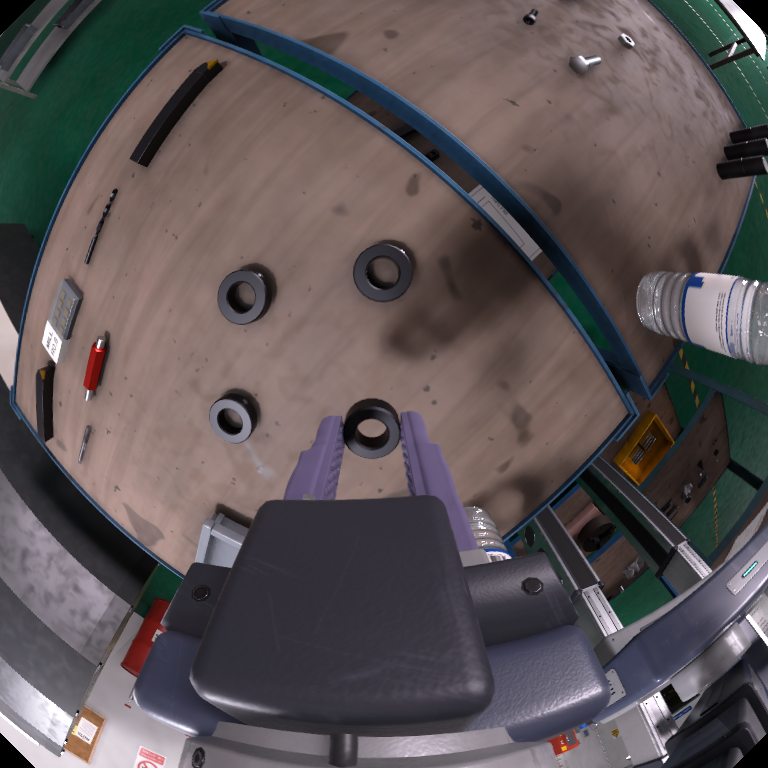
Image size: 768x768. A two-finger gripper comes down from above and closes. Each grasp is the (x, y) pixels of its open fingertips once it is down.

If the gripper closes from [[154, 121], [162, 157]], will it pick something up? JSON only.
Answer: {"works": true}

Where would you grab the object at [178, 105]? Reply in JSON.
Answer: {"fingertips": [[159, 107], [188, 126]]}

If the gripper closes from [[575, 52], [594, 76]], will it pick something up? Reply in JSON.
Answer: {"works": true}

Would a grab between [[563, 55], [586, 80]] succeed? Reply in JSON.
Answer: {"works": true}

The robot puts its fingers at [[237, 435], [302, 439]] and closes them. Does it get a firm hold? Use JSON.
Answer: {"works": false, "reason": "finger_hits_object"}

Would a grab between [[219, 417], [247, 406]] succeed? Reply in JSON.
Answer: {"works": false, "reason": "too_narrow"}

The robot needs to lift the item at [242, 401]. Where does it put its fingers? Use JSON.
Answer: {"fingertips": [[210, 389], [260, 442]]}

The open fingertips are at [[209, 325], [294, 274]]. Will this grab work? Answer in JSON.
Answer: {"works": true}

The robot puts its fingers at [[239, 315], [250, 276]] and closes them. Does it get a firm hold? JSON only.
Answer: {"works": false, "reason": "too_narrow"}

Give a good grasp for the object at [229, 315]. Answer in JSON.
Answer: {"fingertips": [[245, 255], [250, 337]]}

